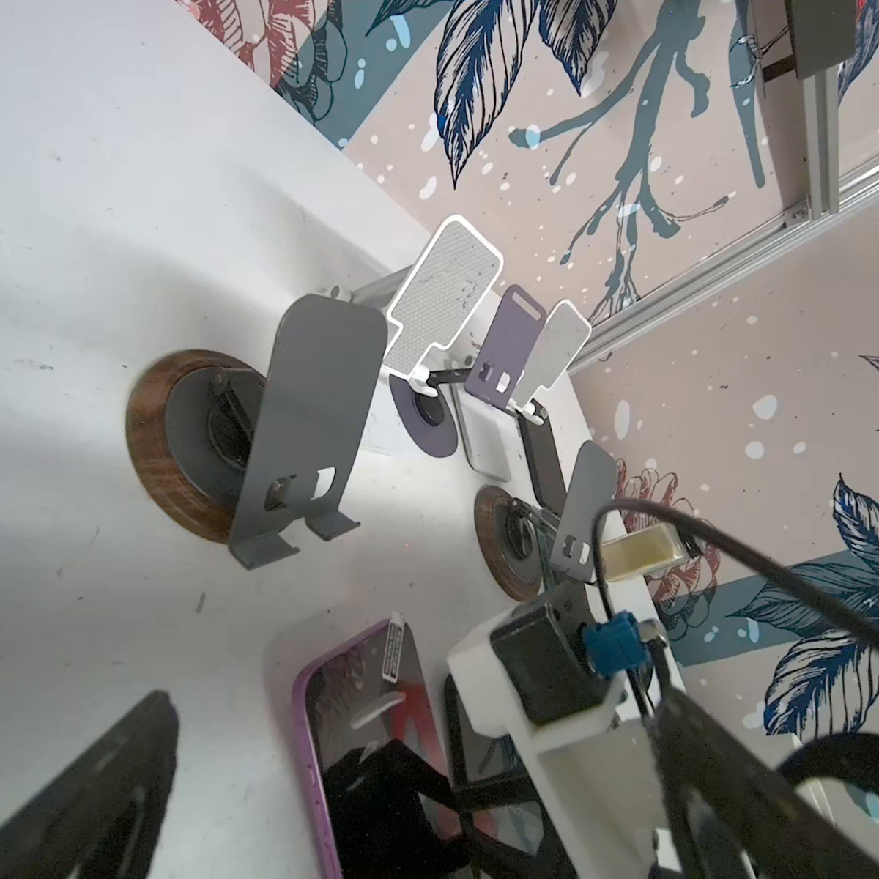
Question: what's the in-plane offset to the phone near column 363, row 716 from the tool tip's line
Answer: Left: 0.021 m, down: 0.115 m

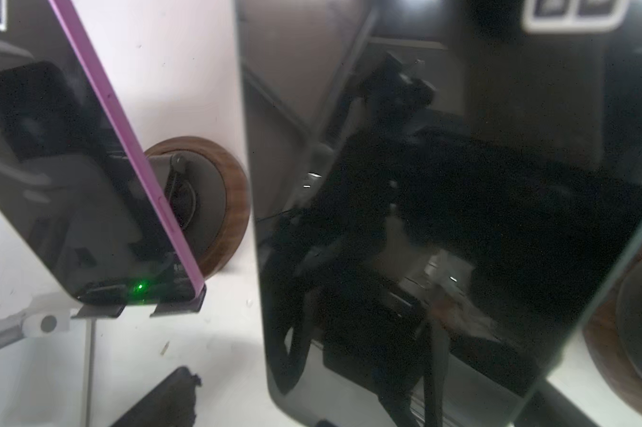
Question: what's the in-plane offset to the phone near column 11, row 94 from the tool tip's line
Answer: Left: 0.119 m, up: 0.069 m

